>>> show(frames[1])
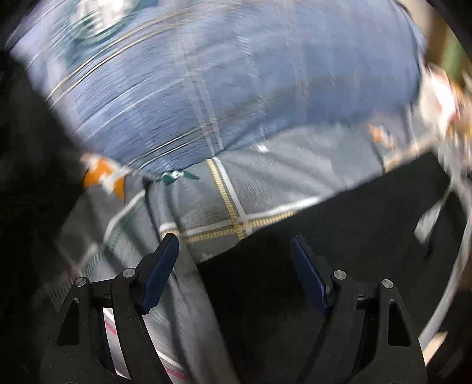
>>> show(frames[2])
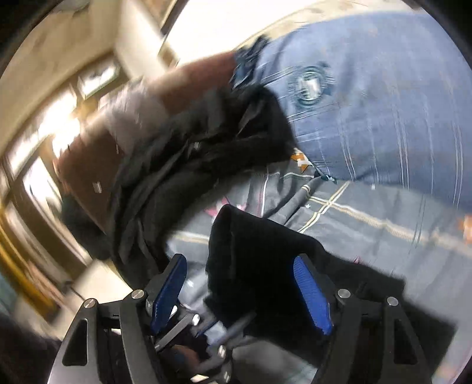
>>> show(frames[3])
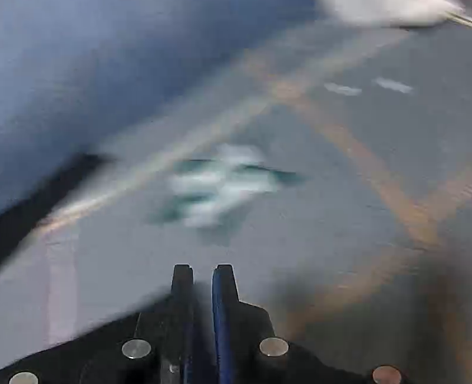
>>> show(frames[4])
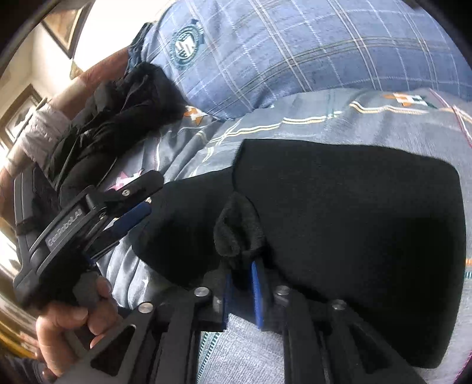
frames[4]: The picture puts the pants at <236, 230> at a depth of 0.131 meters.
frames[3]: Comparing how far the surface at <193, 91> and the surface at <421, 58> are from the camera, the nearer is the surface at <421, 58>.
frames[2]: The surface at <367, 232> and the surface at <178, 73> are 0.750 meters apart.
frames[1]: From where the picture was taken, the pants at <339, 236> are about 0.166 meters away.
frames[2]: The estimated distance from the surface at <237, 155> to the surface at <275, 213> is 0.163 meters.
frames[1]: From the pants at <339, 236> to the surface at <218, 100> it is 0.209 meters.
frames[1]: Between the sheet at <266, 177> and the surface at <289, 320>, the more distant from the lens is the sheet at <266, 177>.
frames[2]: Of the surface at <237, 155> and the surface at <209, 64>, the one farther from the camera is the surface at <209, 64>.
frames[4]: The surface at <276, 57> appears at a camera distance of 0.265 meters.
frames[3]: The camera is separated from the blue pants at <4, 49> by 0.355 meters.
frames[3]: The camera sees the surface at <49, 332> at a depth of 0.231 meters.
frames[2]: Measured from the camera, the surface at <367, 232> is 0.267 meters away.
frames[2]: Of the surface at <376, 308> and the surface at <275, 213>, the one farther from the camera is the surface at <275, 213>.
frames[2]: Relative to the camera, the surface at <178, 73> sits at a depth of 0.510 meters.
